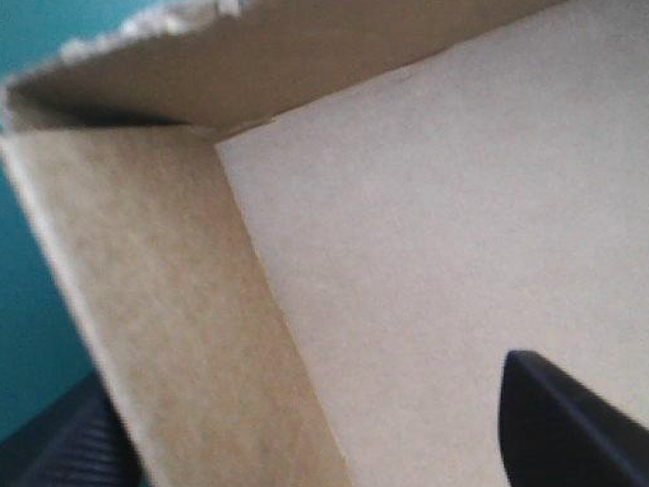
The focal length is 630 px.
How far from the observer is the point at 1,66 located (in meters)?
0.189

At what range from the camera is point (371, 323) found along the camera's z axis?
206 mm

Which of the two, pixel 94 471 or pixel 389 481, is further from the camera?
pixel 389 481

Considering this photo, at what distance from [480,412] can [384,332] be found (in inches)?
1.68

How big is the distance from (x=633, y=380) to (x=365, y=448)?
0.305 feet

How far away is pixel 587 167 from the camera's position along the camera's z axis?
0.680 feet

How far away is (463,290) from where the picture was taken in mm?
208

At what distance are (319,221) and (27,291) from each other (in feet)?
0.306

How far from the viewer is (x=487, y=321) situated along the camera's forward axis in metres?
0.210

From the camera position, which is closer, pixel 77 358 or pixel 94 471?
pixel 94 471

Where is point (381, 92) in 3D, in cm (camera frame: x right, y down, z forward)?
(1.8, -4.8, 19.9)

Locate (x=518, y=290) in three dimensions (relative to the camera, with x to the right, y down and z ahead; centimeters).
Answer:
(6.4, 1.5, 20.9)

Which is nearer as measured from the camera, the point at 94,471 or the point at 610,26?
the point at 94,471

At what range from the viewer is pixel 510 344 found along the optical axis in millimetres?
211

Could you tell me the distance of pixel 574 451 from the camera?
0.091m

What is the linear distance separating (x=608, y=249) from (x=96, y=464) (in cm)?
17.5

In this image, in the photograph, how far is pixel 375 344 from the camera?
0.679ft

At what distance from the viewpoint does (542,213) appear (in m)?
0.208

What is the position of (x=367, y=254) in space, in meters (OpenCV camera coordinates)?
(0.014, 0.004, 0.204)

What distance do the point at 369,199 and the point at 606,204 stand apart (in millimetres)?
78

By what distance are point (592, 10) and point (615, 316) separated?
0.100 m
